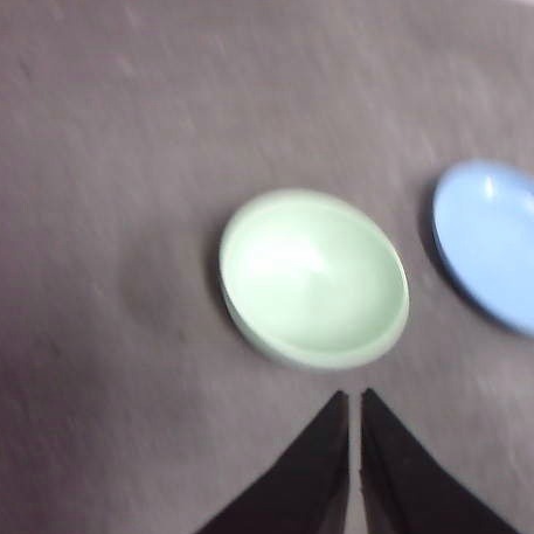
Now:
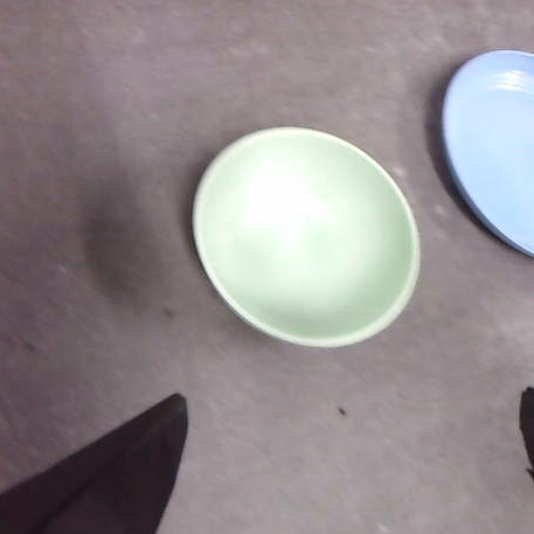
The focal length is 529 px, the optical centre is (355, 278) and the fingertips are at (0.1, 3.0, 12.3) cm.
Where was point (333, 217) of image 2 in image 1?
[336, 273]
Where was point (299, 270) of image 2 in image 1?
[304, 307]
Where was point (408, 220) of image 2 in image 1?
[401, 275]
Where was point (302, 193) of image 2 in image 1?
[311, 251]
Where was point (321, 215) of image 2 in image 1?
[326, 270]
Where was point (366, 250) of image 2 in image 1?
[362, 300]
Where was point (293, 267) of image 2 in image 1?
[299, 307]
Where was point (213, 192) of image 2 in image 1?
[237, 240]
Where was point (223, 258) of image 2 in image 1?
[241, 290]
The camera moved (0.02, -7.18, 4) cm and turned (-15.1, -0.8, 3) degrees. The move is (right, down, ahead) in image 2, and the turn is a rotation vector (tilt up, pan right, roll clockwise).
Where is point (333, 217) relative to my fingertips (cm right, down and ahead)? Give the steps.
In image 1: (336, 273)
Lens distortion: small
Corrected for the turn = (336, 273) rotated by (15.1, 0.8, -3) degrees = (339, 131)
Disparity in y = 131 − 217 = -86 px
Pixels from centre = 131 − 278 = -147 px
Depth = (focal length × move down − pixels from centre × move ahead) ÷ disparity = (529 × (-7.18) − (-147) × 4) ÷ (-86) = (-3798.22 − (-588)) ÷ (-86) = -3210.22 ÷ (-86) = 37.3 cm
Right of the camera = (x − centre x) × depth ÷ focal length = (333 − 355) × 37.3 ÷ 529 = -1.6 cm
Down from the camera = (y − centre y) × depth ÷ focal length = (217 − 278) × 37.3 ÷ 529 = -4.3 cm
From the fingertips = (right, down, depth) − fingertips = (-1.6, -4.3, 37.3) − (0.1, 3.0, 12.3) = (-1.7, -7.3, 25.0) cm
If I closed now, would that point be between the fingertips? no
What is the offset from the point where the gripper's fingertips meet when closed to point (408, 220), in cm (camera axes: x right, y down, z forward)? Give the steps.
In image 1: (401, 275)
Lens distortion: small
Corrected for the turn = (401, 275) rotated by (15.1, 0.8, -3) degrees = (406, 129)
Disparity in y = 129 − 220 = -91 px
Pixels from centre = 129 − 278 = -149 px
Depth = (focal length × move down − pixels from centre × move ahead) ÷ disparity = (529 × (-7.18) − (-149) × 4) ÷ (-91) = (-3798.22 − (-596)) ÷ (-91) = -3202.22 ÷ (-91) = 35.2 cm
Right of the camera = (x − centre x) × depth ÷ focal length = (408 − 355) × 35.2 ÷ 529 = 3.5 cm
Down from the camera = (y − centre y) × depth ÷ focal length = (220 − 278) × 35.2 ÷ 529 = -3.9 cm
From the fingertips = (right, down, depth) − fingertips = (3.5, -3.9, 35.2) − (0.1, 3.0, 12.3) = (3.4, -6.9, 22.9) cm
If I closed now, would that point be between the fingertips? no
